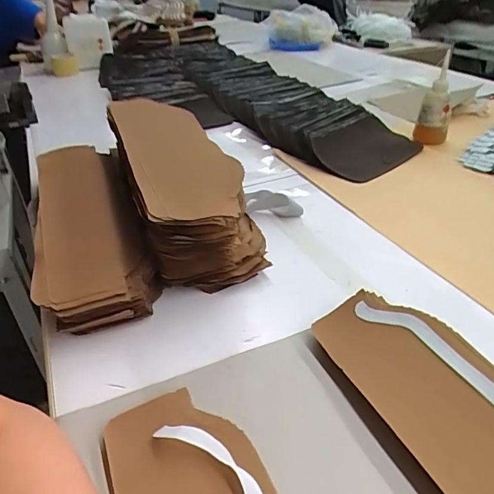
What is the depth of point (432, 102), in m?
0.815
